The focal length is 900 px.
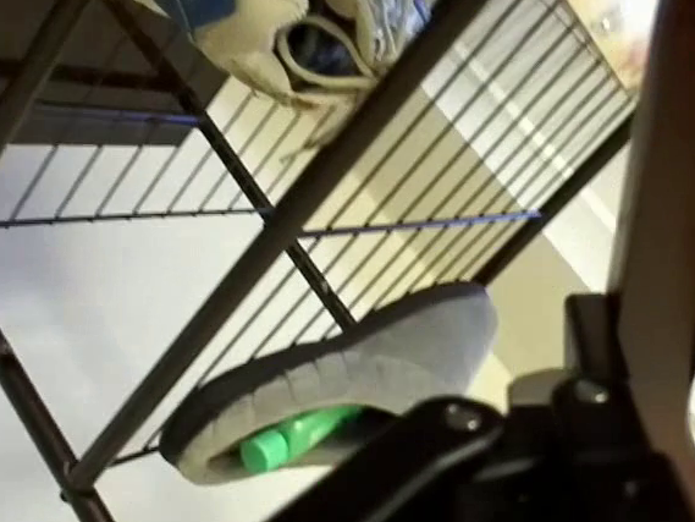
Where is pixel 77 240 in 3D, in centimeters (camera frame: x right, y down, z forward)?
(-30.9, -2.5, 111.5)

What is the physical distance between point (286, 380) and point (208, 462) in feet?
0.218

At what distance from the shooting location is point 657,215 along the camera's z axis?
0.124 metres

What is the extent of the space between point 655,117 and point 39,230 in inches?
41.09

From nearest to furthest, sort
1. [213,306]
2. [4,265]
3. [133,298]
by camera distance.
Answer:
[213,306], [4,265], [133,298]

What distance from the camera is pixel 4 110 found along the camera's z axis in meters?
0.530

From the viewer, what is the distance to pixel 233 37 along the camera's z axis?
0.415 metres

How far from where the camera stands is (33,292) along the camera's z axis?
1035 mm

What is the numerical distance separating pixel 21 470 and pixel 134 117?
1.147 feet

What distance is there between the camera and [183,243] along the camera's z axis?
1226 millimetres

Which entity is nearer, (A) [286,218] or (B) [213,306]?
(A) [286,218]

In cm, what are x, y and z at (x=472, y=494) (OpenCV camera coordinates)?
(1.6, 3.0, 11.5)

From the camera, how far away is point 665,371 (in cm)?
15.2

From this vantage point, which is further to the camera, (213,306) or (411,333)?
(411,333)

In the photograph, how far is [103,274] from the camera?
3.654 ft

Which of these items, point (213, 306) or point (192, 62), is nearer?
point (213, 306)

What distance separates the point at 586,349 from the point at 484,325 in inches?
18.56

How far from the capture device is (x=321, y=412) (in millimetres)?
518

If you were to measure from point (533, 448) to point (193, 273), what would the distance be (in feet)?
3.647

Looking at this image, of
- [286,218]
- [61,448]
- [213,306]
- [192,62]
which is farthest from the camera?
[192,62]

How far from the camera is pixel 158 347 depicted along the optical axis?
3.619 ft

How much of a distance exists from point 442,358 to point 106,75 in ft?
1.310

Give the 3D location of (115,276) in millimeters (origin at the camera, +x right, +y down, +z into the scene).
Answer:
(-269, 18, 1122)
